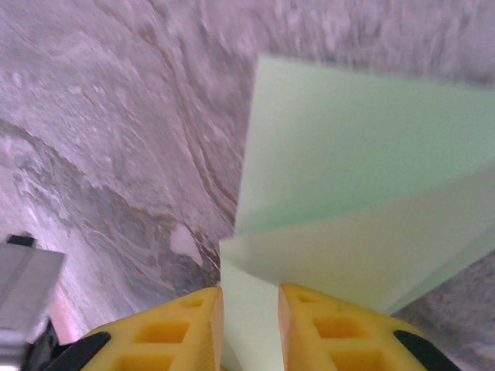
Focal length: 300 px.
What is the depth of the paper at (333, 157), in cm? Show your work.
Actual size ≈ 6.2 cm
Edge pixels: (247, 145), (461, 176)
Size in pixels = √((461 - 247)² + (176 - 145)²) = 216 px
Distance = focal length · actual size / size in pixels = 300 · 6.2 / 216 = 8.6 cm
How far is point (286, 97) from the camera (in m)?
0.092
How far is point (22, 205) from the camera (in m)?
0.275
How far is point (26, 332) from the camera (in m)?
0.075
